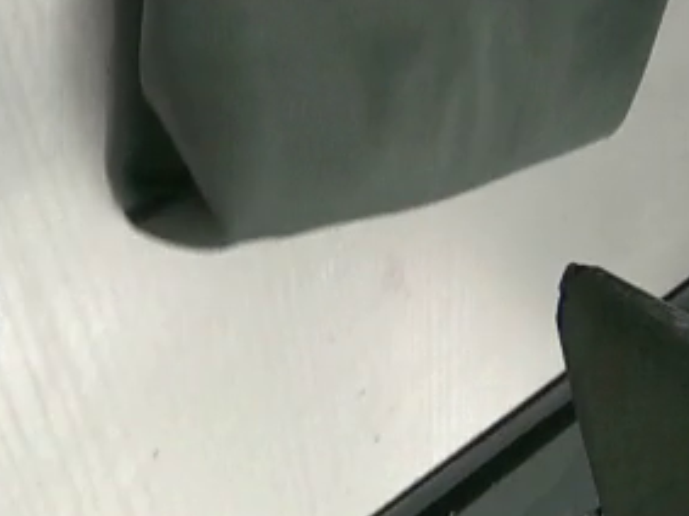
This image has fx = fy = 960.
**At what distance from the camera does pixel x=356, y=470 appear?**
36.5 centimetres.

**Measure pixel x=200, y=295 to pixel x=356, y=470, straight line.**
12.7 centimetres.

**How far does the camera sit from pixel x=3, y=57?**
19.4 centimetres.

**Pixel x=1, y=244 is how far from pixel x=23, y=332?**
2.7 centimetres.

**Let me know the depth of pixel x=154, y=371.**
26.9 centimetres.

